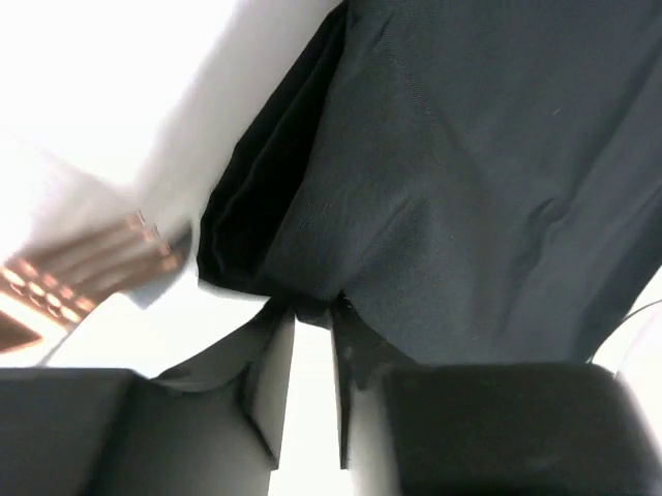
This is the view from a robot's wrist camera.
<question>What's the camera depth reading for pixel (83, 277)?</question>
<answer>123 mm</answer>
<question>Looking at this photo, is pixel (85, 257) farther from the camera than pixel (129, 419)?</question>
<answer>yes</answer>
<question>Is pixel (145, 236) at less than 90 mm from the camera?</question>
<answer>no</answer>
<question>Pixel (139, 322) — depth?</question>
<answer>145 mm</answer>
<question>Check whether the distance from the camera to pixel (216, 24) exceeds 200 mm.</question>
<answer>no</answer>
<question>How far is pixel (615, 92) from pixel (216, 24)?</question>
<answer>265 mm</answer>
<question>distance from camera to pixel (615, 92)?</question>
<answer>262 mm</answer>
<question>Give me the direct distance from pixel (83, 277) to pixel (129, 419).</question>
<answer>110 mm</answer>
